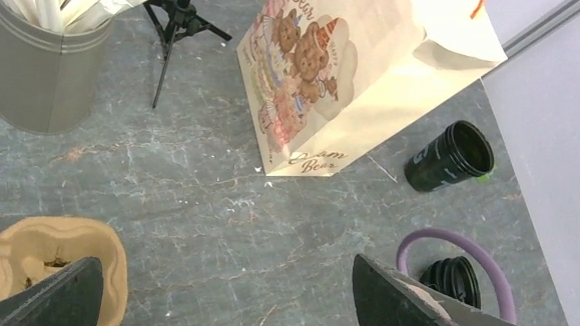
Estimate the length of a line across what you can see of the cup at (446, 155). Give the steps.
Real size ≈ 7.5 cm
Edges: (440, 135), (454, 183)
Size in the image = √((454 − 440)² + (183 − 135)²) = 50 px
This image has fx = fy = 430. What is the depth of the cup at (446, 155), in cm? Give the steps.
Distance from the camera = focal length × real size ÷ size in the image = 430 × 7.5 ÷ 50 = 64.5 cm
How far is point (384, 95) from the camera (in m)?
0.429
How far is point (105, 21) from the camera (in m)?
0.360
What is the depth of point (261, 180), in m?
0.570
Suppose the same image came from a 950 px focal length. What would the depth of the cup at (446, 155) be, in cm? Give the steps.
Distance from the camera = focal length × real size ÷ size in the image = 950 × 7.5 ÷ 50 = 142.5 cm
